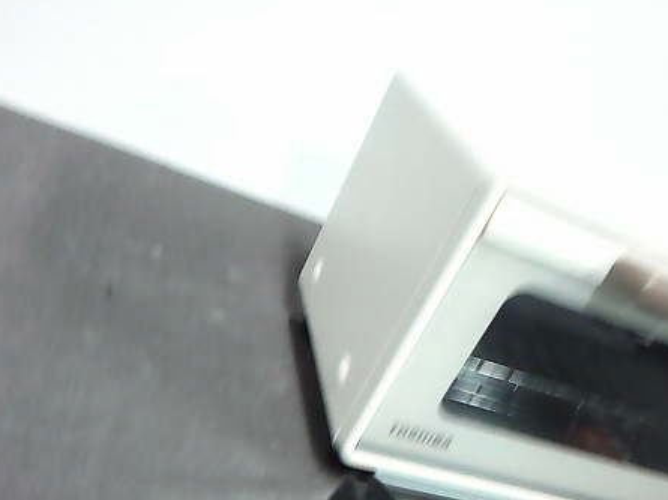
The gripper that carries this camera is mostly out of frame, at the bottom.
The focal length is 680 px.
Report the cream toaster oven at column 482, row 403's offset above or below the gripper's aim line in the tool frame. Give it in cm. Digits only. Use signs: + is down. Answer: 10.4
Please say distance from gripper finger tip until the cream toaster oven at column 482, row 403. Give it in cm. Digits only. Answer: 27.6
